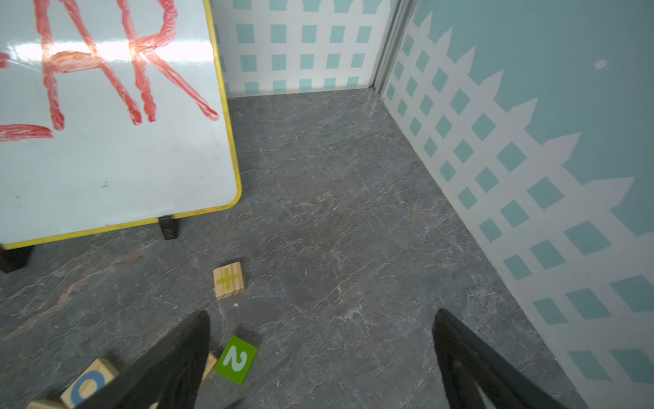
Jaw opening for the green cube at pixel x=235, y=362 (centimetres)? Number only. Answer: 2.9
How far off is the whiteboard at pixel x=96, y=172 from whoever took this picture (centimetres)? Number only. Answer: 24.2
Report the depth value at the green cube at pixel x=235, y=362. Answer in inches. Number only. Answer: 8.6
